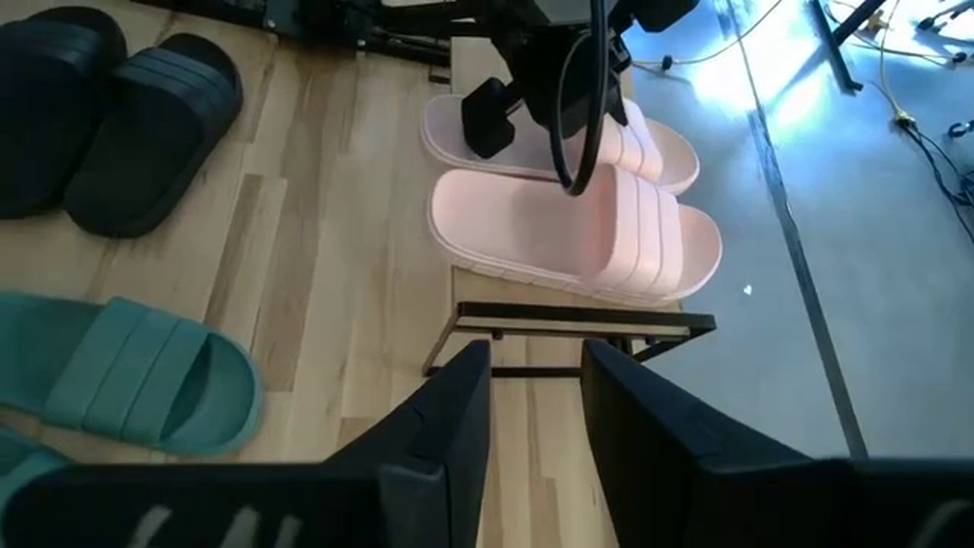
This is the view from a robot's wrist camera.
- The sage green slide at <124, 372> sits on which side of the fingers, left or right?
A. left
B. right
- A. left
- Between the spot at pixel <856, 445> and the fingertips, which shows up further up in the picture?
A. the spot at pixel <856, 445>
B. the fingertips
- B. the fingertips
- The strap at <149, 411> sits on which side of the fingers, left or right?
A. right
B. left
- B. left
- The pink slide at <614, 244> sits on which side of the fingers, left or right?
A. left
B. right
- B. right
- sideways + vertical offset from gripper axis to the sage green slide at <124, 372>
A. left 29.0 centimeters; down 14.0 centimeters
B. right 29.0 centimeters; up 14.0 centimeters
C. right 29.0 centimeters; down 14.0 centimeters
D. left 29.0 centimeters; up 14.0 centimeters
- A. left 29.0 centimeters; down 14.0 centimeters
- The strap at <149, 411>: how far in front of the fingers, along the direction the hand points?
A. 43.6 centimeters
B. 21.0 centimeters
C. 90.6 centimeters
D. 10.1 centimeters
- B. 21.0 centimeters
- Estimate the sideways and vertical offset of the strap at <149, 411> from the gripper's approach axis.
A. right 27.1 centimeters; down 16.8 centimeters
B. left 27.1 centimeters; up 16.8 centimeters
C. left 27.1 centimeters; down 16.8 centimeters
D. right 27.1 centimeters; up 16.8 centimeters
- C. left 27.1 centimeters; down 16.8 centimeters
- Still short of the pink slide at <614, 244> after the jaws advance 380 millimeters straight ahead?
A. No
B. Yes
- A. No
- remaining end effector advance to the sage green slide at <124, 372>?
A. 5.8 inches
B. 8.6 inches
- B. 8.6 inches
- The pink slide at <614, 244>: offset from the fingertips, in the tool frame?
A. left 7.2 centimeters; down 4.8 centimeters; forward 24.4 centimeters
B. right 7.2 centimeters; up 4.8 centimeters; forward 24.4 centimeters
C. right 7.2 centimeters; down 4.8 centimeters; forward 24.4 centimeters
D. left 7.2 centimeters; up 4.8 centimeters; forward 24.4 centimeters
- C. right 7.2 centimeters; down 4.8 centimeters; forward 24.4 centimeters
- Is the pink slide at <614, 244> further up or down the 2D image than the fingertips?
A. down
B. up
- B. up
